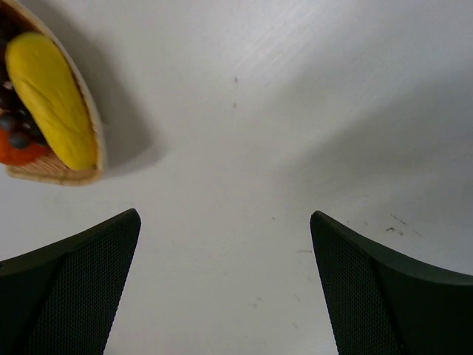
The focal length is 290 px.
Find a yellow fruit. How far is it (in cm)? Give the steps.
Location: (40, 73)
Edges: (31, 113), (79, 89)
Size in pixels = √((79 − 31)² + (113 − 89)²) = 54 px
True size ≈ 4.3 cm
Depth = focal length × true size ÷ size in pixels = 290 × 4.3 ÷ 54 = 23.1 cm
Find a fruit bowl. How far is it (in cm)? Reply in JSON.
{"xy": [46, 169], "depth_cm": 35.0}
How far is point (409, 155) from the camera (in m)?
0.213
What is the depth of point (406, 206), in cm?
23.2
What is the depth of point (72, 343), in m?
0.090
